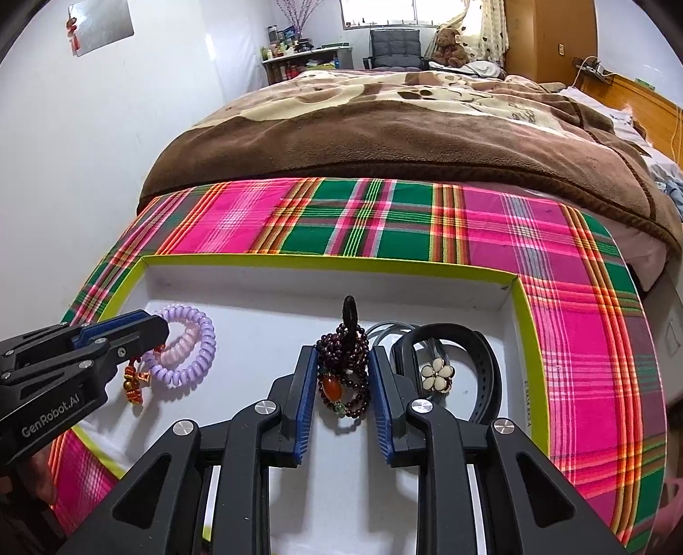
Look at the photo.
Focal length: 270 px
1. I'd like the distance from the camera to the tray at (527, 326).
4.4 inches
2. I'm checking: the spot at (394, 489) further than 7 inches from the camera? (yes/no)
no
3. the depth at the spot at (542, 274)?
6.4 inches
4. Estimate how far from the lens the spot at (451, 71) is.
64.0 inches
